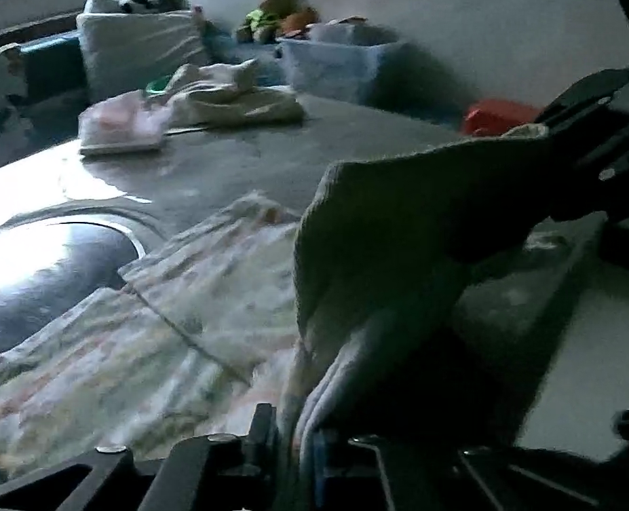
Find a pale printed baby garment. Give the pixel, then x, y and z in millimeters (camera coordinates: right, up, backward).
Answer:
(127, 360), at (-118, -65, -299)

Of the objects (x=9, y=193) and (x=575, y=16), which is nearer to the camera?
(x=9, y=193)

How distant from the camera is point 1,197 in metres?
0.556

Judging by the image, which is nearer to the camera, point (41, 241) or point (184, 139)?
point (41, 241)

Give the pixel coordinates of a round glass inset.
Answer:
(26,285)

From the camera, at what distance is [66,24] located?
220.8cm

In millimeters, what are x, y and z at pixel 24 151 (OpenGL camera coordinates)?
(-1096, 416, -1671)

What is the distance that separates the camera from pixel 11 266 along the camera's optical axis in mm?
424

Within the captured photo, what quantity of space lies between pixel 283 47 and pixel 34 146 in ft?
3.432

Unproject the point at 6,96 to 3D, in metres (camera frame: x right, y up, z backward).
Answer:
(-1.173, 0.640, -1.616)

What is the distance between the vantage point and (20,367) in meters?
0.292

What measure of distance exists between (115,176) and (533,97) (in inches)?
60.54

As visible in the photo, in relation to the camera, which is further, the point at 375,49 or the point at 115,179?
the point at 375,49

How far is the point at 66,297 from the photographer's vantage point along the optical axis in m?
0.380

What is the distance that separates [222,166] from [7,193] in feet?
0.943

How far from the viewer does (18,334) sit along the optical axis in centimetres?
34.0

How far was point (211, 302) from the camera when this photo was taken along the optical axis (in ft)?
1.146

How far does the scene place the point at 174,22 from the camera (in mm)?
2126

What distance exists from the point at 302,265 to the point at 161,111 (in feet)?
1.815
